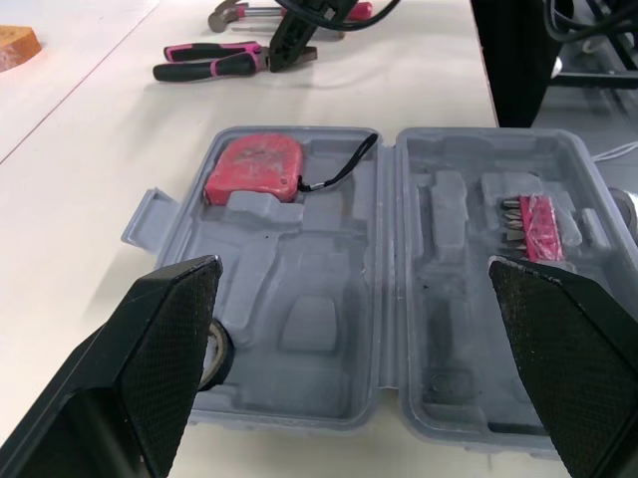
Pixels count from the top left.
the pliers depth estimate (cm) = 36.0
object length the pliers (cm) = 10.4
